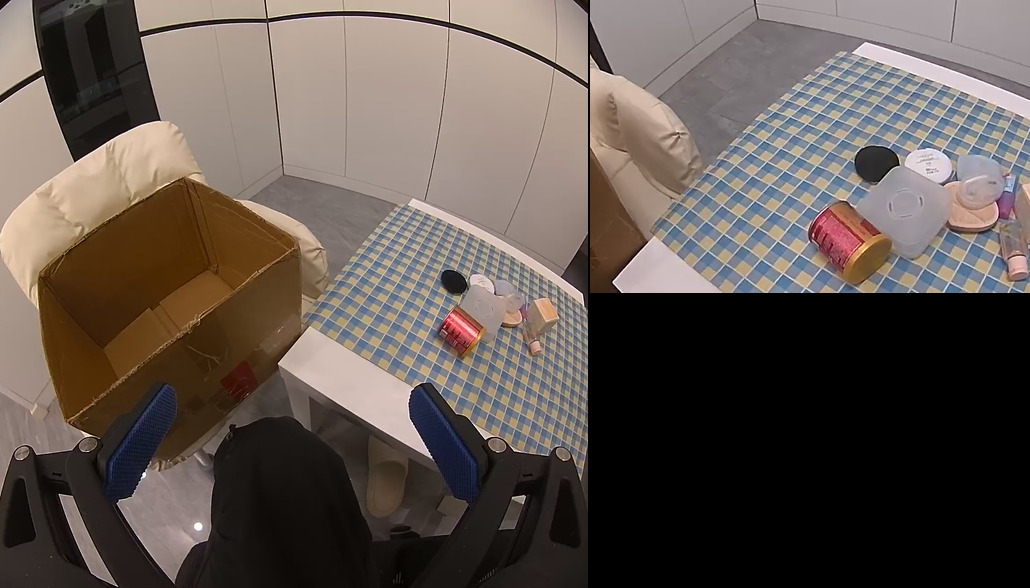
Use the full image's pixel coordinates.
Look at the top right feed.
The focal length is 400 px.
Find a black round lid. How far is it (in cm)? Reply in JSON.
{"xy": [876, 162], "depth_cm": 47.1}
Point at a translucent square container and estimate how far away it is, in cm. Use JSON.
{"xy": [904, 209], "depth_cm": 40.2}
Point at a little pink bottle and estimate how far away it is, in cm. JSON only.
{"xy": [1016, 251], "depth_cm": 37.8}
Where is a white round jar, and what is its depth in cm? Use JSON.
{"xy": [928, 164], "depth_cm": 46.0}
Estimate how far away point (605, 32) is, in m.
1.025
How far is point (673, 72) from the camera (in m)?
1.372
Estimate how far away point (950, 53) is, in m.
1.361
